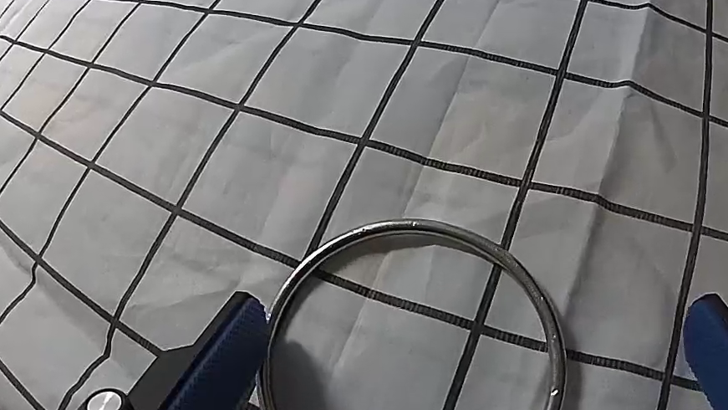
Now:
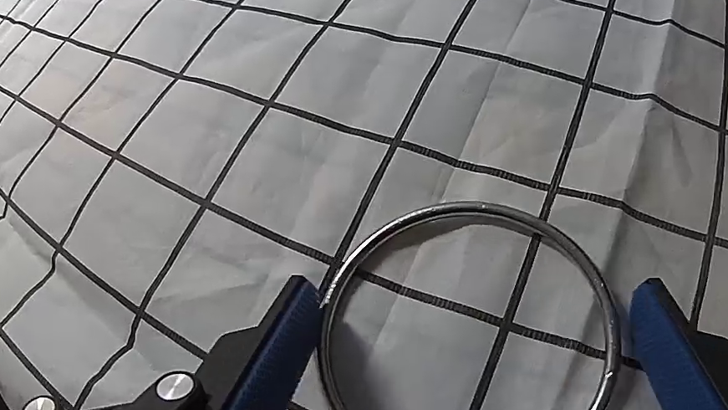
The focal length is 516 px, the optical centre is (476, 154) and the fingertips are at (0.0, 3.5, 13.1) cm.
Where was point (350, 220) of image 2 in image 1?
[317, 222]
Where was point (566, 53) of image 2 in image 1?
[539, 44]
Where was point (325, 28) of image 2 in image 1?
[295, 28]
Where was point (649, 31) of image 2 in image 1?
[627, 16]
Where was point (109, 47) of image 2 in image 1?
[86, 57]
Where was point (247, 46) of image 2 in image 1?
[219, 50]
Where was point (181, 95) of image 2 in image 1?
[154, 102]
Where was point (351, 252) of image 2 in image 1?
[304, 262]
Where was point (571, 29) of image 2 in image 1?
[544, 19]
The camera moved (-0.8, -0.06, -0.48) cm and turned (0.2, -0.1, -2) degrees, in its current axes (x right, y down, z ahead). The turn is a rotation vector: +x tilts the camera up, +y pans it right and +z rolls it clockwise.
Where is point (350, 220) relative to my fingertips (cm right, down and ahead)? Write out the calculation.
In image 1: (317, 222)
Lens distortion: too large to triangulate
Depth by eye ~ 13.4 cm
Right of the camera = (x - centre x) * depth / focal length = (350 - 476) * 13.4 / 516 = -3.3 cm
Down from the camera = (y - centre y) * depth / focal length = (220 - 154) * 13.4 / 516 = 1.7 cm
Offset = (right, down, depth) - fingertips = (-3.3, 1.7, 13.4) - (0.0, 3.5, 13.1) = (-3.3, -1.8, 0.3) cm
Between the fingers? maybe
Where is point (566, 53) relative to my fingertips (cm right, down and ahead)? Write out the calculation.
In image 1: (539, 44)
Lens distortion: small
Corrected for the turn = (539, 44) rotated by (-0.2, 0.1, 2) degrees = (544, 48)
Disparity in x = 544 - 566 = -22 px
Pixels from centre = 544 - 476 = 68 px
Depth = (focal length * move right - pixels from centre * move ahead) / disparity = (516 * (-0.8) - 68 * (-0.48)) / (-22) = (-412.8 - (-32.64)) / (-22) = -380.16 / (-22) = 17.3 cm
Right of the camera = (x - centre x) * depth / focal length = (566 - 476) * 17.3 / 516 = 3.0 cm
Down from the camera = (y - centre y) * depth / focal length = (53 - 154) * 17.3 / 516 = -3.4 cm
Offset = (right, down, depth) - fingertips = (3.0, -3.4, 17.3) - (0.0, 3.5, 13.1) = (3.0, -6.9, 4.2) cm
Between the fingers? no
